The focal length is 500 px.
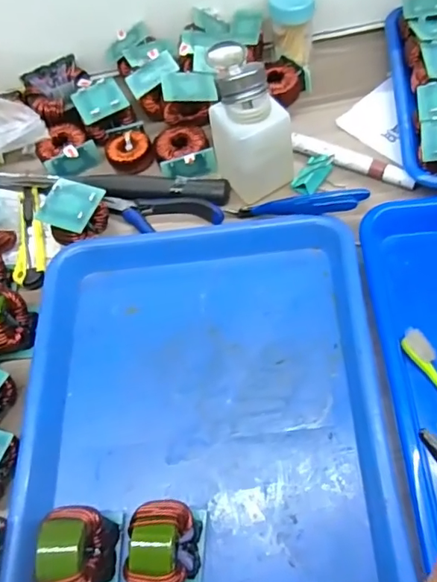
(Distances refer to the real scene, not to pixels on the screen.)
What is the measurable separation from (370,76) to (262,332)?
0.32 metres

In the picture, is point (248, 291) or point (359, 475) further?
point (248, 291)

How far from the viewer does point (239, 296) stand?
40.4 centimetres

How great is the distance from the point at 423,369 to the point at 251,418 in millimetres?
129

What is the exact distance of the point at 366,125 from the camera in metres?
0.49

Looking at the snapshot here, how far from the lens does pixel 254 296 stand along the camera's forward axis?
0.40m

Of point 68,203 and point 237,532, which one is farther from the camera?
point 68,203

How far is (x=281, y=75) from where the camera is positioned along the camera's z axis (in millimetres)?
505

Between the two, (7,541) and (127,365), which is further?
(127,365)

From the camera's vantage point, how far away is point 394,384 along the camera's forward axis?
1.081 feet

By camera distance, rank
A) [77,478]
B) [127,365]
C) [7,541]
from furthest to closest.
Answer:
1. [127,365]
2. [77,478]
3. [7,541]

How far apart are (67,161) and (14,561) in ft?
1.11

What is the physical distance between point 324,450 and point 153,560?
129 mm

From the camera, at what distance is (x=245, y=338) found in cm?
38.4

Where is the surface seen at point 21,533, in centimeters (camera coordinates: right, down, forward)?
(-12.3, 15.3, 32.5)

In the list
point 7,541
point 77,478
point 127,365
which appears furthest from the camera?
point 127,365

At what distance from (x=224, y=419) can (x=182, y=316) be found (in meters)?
0.09

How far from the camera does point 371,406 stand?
0.32 metres

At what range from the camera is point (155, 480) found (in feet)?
1.15

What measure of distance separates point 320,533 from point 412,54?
0.44m

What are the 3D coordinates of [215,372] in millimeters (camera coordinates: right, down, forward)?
(-1, 61, 378)

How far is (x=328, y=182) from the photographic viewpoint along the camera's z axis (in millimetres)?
458

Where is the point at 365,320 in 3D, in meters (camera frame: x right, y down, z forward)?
(0.106, 0.021, 0.350)
